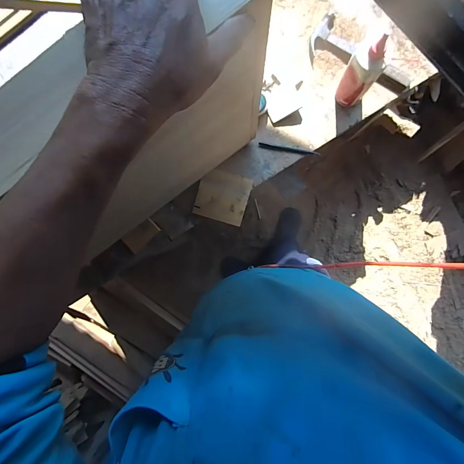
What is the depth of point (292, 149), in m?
0.743
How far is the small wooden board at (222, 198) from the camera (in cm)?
75.4
